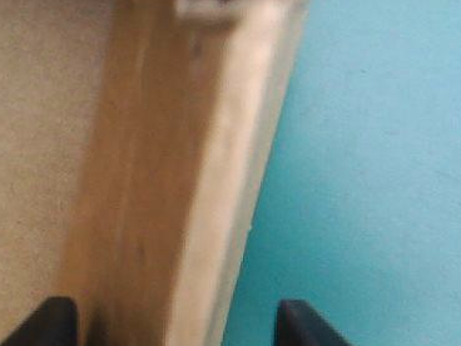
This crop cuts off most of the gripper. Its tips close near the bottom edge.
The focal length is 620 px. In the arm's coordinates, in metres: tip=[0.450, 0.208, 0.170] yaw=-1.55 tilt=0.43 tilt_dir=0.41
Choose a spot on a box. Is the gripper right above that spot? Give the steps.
Box: pixel (25, 102)
Going straight down, the gripper lands at: (213, 288)
Offset right in the image ~ -0.058 m
Offset up in the image ~ 0.058 m
Image right, in the arm's axes = (cos(yaw), sin(yaw)) = (cos(-1.55), sin(-1.55)) = (0.021, -1.000)
Image up, in the arm's axes = (-sin(yaw), cos(yaw)) = (1.000, 0.021)
Move = offset right * image right + offset up * image up = -0.058 * (0.021, -1.000) + 0.058 * (1.000, 0.021) = (0.057, 0.059) m
Target = tip + move = (0.450, 0.208) + (0.057, 0.059) = (0.507, 0.267) m
Length of the move = sqrt(0.057**2 + 0.059**2) = 0.082 m
Lined up (within 0.02 m)? 0.082 >= 0.02, so no
